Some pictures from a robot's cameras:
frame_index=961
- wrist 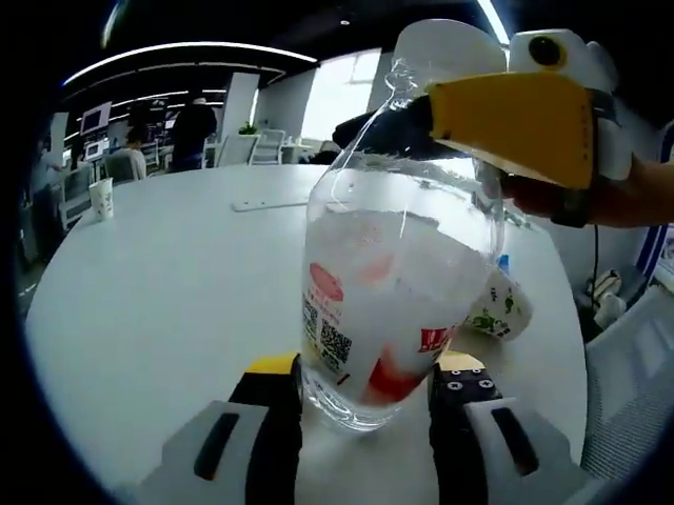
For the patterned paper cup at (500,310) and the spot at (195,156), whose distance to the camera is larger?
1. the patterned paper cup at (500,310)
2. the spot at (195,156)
2.
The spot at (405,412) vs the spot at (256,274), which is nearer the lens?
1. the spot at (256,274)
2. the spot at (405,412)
2.
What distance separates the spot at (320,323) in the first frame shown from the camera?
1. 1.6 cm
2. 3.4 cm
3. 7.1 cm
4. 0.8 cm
3.
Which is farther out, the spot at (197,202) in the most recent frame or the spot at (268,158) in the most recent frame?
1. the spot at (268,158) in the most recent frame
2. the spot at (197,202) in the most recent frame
1.
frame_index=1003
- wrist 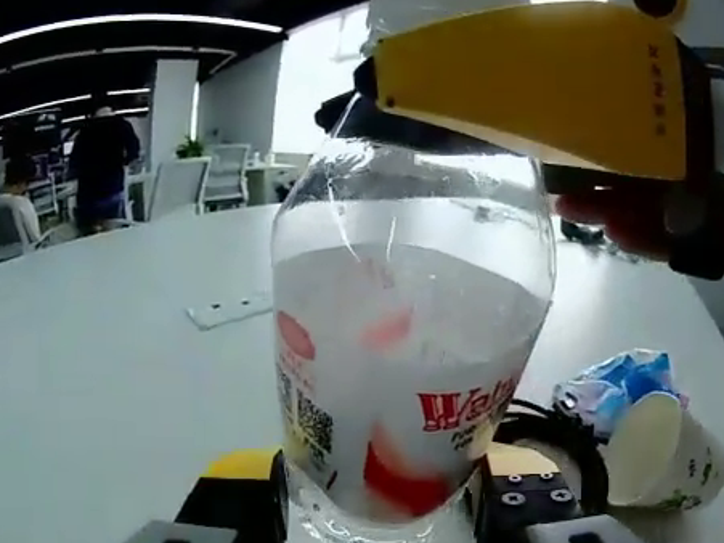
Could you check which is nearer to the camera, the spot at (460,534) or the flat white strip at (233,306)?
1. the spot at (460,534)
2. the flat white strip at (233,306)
1.
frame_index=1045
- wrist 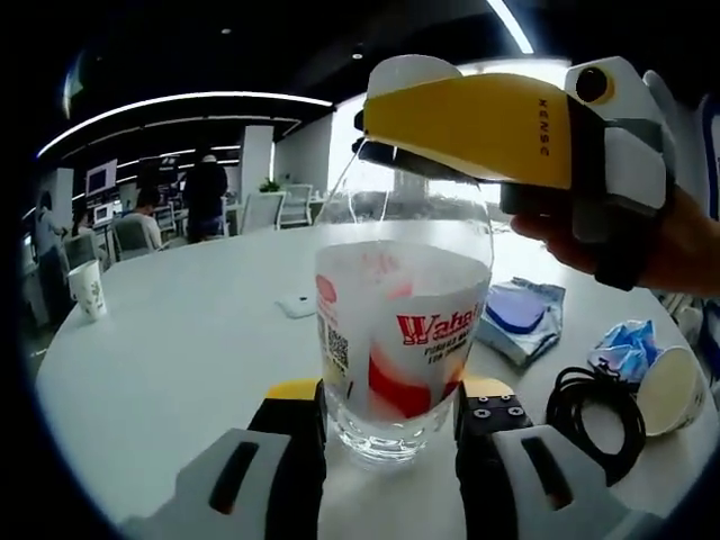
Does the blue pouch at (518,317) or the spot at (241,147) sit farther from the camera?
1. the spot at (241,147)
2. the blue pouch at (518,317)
1.
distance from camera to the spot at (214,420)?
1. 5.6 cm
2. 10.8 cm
2.
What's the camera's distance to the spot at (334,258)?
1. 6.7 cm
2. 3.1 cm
1.
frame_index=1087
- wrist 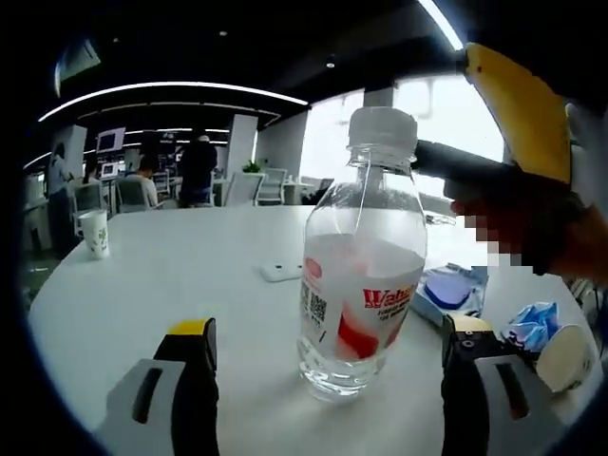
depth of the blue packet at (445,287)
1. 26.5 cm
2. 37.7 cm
1.
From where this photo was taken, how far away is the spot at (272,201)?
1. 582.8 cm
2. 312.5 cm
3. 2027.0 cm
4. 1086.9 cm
2.
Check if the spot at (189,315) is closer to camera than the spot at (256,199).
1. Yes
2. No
1.
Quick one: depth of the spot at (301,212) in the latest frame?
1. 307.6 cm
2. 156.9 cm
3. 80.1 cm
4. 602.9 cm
3.
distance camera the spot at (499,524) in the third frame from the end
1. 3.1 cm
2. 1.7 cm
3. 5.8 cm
3.
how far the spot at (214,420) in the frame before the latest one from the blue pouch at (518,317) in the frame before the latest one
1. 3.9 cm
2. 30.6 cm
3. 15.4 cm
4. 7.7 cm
2.
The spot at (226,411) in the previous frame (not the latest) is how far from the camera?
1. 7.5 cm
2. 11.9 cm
2.
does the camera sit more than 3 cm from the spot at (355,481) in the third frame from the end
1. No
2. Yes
2.
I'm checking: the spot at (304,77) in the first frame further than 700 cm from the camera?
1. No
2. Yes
1.
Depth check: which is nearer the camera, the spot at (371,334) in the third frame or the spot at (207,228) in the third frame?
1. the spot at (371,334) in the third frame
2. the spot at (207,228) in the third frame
1.
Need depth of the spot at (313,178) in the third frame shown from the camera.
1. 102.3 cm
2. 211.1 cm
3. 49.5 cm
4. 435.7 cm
4.
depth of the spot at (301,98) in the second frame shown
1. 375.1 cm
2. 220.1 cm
1.
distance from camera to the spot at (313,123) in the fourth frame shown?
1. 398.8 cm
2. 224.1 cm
1.
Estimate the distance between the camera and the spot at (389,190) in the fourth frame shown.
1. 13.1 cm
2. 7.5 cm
2.
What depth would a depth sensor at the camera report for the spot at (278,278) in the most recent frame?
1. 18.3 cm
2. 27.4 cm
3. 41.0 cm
2.
